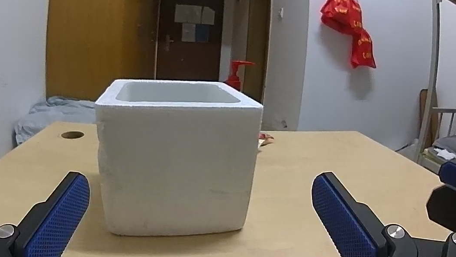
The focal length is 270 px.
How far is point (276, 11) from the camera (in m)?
2.334
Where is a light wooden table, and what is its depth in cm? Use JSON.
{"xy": [284, 242], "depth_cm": 27.7}
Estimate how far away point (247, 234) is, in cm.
29.6
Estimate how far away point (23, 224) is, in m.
0.067
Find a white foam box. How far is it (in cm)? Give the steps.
Pixel: (179, 159)
Endpoints: (97, 157), (256, 160)
Size in pixels = sqrt((256 - 97)**2 + (160 - 157)**2) = 159 px
Physical size ~ 16.9 cm
Distance from the camera = focal length * physical size / size in pixels = 270 * 16.9 / 159 = 28.7 cm
